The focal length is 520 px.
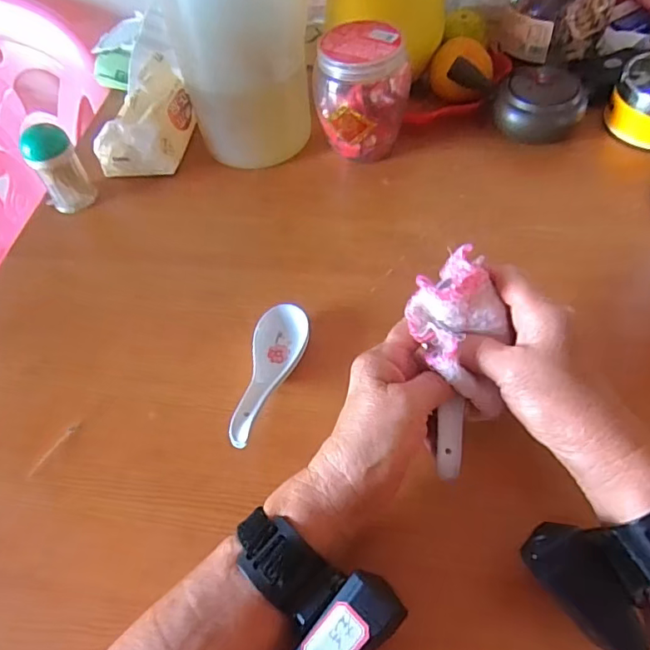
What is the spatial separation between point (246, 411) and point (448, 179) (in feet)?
1.121

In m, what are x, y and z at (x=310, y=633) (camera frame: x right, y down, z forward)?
(-0.008, 0.167, 0.280)

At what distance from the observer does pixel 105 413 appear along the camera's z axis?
43.0cm

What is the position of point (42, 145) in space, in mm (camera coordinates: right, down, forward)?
(-277, -176, 513)

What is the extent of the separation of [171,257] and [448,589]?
385 millimetres

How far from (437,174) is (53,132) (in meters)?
0.391

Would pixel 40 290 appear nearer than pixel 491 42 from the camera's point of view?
Yes

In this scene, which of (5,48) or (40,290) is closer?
(40,290)

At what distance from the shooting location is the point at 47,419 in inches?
16.78

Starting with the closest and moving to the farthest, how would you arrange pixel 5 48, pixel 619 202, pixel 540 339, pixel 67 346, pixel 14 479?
pixel 540 339
pixel 14 479
pixel 67 346
pixel 619 202
pixel 5 48

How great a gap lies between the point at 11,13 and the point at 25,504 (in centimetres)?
78.9

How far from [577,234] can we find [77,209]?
524mm

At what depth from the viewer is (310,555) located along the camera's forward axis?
286 millimetres

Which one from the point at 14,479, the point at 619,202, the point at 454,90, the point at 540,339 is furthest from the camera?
the point at 454,90

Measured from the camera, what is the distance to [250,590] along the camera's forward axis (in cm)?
28.0

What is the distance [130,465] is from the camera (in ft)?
1.320

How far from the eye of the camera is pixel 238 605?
0.277m

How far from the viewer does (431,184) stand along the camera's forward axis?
1.821 ft

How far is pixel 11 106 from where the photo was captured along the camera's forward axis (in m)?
0.912

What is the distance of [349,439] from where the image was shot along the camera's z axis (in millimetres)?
308

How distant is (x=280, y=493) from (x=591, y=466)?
17.4 centimetres

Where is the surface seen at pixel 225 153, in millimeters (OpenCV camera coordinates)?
(-108, -187, 573)

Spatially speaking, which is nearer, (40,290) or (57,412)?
(57,412)
